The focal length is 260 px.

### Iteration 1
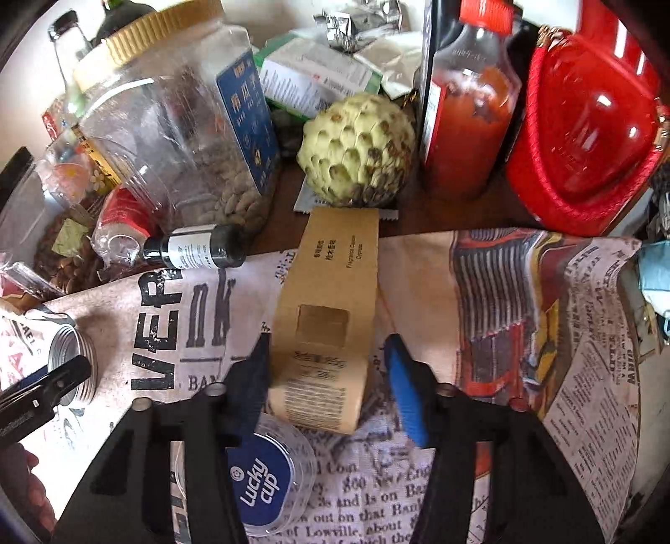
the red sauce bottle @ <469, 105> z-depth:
10.3cm.

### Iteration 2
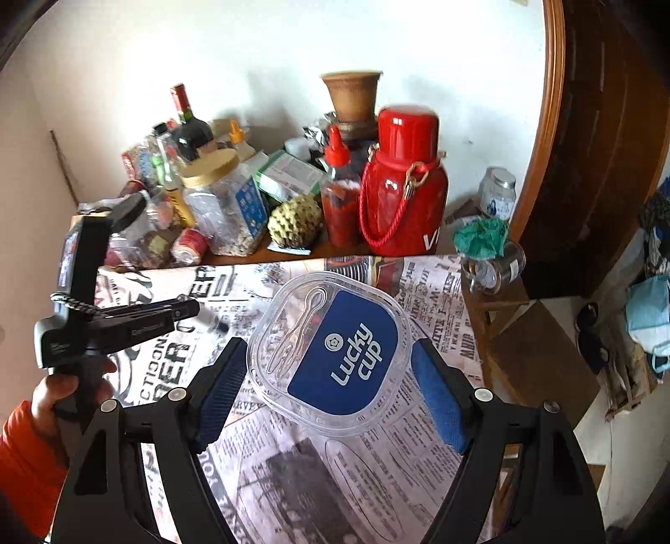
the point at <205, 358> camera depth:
28.5cm.
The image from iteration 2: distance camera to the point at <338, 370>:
10.5cm.
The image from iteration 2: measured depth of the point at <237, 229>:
36.2cm.
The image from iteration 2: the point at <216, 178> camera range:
29.9cm.
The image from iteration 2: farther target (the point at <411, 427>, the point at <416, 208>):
The point at <416, 208>.
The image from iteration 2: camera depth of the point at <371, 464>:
19.0cm.
